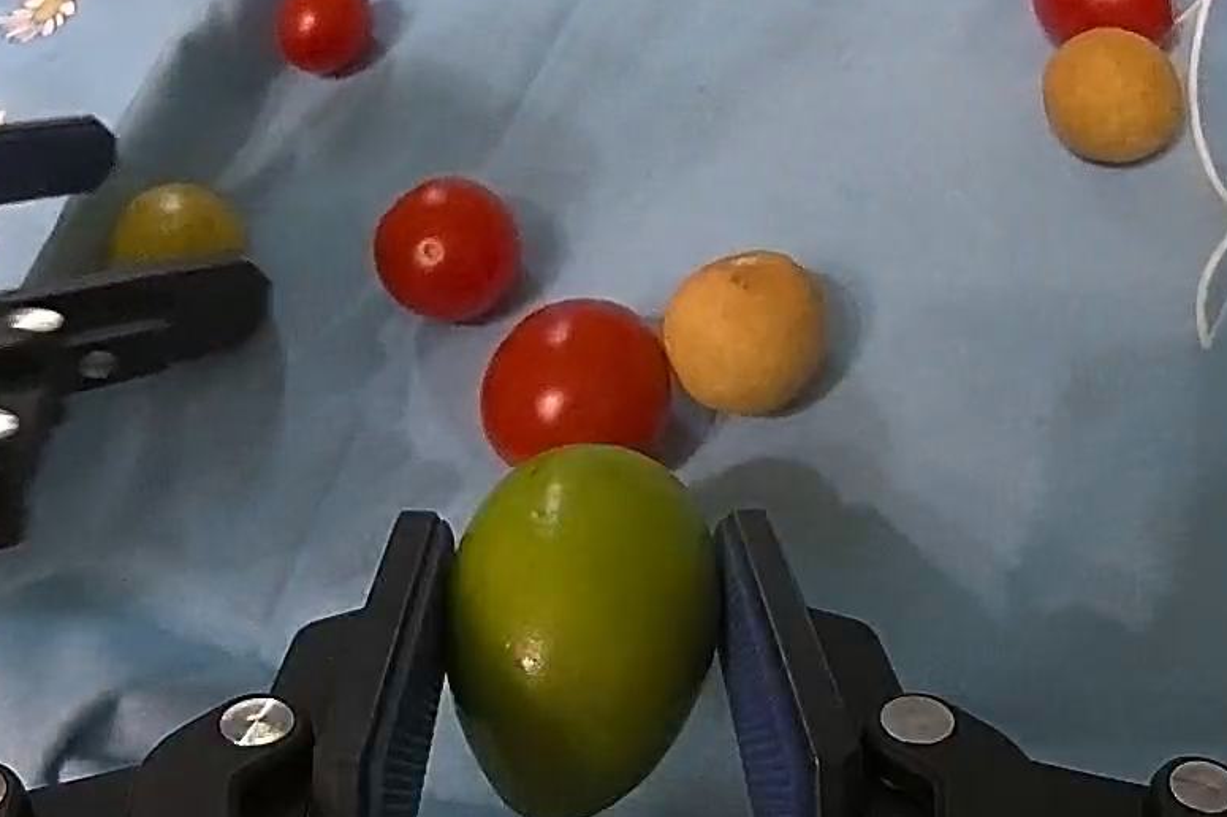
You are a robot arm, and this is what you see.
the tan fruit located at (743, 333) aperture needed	2.5 cm
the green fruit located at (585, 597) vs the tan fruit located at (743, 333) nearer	The green fruit
